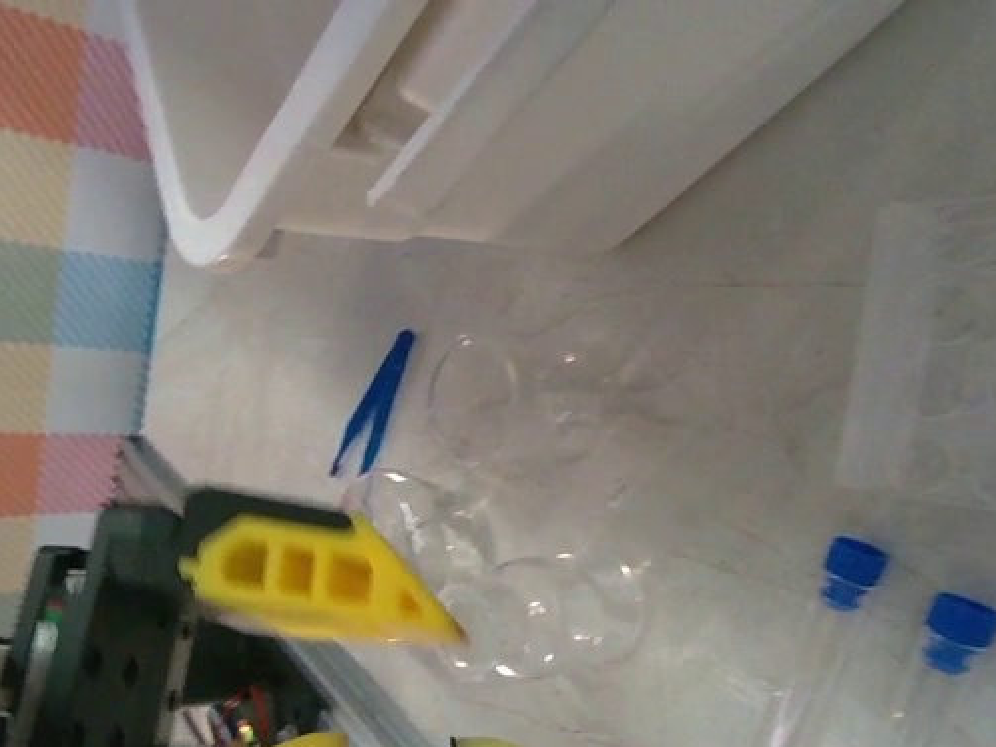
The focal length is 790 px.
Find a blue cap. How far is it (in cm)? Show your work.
Position in the image: (965, 626)
Edge pixels: (939, 670), (973, 600)
Size in the image = sqrt((973 - 939)^2 + (670 - 600)^2) = 78 px
Actual size ≈ 2.2 cm
Distance = focal length * actual size / size in the image = 790 * 2.2 / 78 = 22.3 cm
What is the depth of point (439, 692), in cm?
40.2
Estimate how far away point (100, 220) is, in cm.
68.9
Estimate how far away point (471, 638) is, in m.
0.382
